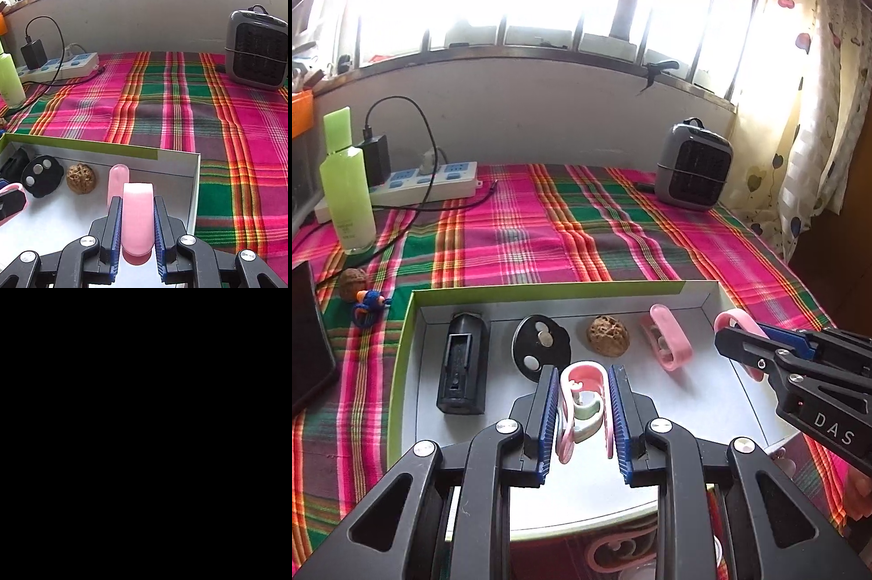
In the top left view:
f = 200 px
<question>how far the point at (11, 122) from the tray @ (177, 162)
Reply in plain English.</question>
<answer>The distance separating the point at (11, 122) and the tray @ (177, 162) is roughly 29.5 centimeters.</answer>
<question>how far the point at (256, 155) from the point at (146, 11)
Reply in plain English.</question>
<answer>The distance separating the point at (256, 155) and the point at (146, 11) is roughly 44.1 centimeters.</answer>
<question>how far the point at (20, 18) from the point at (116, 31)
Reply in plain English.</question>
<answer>The distance separating the point at (20, 18) and the point at (116, 31) is roughly 32.8 centimeters.</answer>
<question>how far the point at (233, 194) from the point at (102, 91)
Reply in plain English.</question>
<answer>The distance separating the point at (233, 194) and the point at (102, 91) is roughly 25.6 centimeters.</answer>
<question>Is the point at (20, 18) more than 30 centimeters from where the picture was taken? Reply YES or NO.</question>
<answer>YES.</answer>
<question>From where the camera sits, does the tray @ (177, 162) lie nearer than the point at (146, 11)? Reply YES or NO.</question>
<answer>YES.</answer>
